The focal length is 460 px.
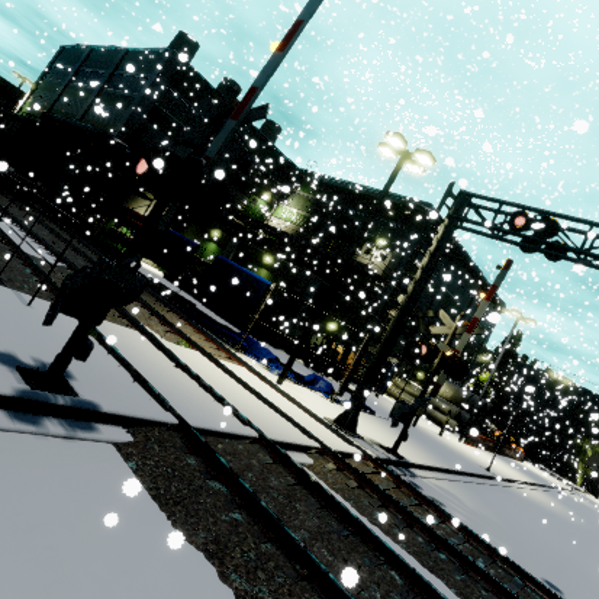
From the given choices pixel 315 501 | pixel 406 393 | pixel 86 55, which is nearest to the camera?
pixel 315 501

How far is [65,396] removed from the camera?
22.8 feet

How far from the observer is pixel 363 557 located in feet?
24.0

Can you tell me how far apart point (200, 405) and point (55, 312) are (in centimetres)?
381

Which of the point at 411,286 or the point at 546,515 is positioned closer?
the point at 411,286

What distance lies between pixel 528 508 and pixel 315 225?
28.1m

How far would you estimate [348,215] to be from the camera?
4048 centimetres

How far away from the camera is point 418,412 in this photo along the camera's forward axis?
15.7 m

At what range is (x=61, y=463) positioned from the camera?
5.95m

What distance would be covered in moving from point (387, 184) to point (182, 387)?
10.7 meters

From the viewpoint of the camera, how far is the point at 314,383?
70.1 feet

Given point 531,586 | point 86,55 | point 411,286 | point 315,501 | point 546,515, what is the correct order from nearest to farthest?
point 315,501 < point 531,586 < point 411,286 < point 546,515 < point 86,55

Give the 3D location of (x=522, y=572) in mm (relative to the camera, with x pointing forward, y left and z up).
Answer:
(10108, -4863, -5814)

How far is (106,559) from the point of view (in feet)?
15.8

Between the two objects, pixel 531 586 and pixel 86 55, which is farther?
pixel 86 55

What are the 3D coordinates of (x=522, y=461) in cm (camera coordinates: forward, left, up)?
(4763, -2338, -1666)

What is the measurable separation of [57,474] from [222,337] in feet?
49.0

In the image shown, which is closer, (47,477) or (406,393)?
(47,477)

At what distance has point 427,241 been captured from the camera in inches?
597

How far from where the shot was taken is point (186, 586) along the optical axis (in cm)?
498

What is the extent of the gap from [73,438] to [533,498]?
2682 centimetres

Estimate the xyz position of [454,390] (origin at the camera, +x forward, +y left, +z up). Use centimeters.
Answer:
(4287, -1467, -835)

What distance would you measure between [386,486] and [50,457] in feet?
27.0
